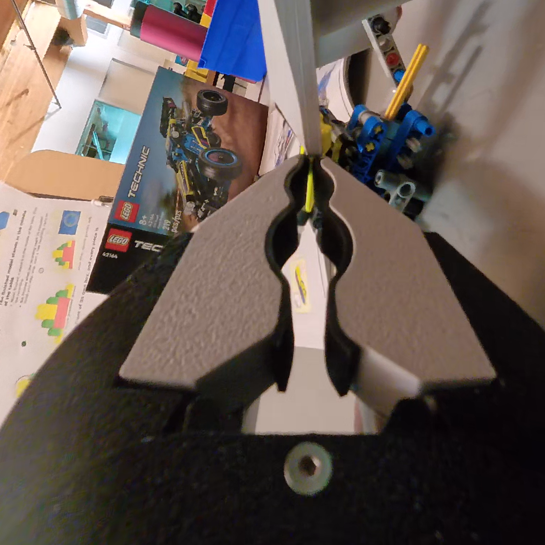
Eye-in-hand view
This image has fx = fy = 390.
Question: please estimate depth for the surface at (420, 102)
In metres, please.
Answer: I'd estimate 0.170 metres.

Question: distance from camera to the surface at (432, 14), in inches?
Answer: It's about 6.8 inches away.

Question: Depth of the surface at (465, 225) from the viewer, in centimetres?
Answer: The surface at (465, 225) sits about 13.3 centimetres away.

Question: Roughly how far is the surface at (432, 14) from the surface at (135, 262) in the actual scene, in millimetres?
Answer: Approximately 346 millimetres.

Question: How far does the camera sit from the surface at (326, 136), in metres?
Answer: I'd say 0.143 metres.

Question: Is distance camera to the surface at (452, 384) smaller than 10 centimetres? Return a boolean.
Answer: True

